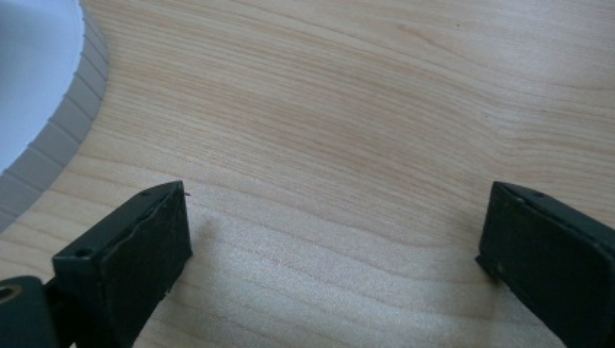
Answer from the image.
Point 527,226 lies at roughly 6.9 cm from the camera.
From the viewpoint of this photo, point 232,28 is 14.3 cm away.
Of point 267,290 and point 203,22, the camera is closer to point 267,290.
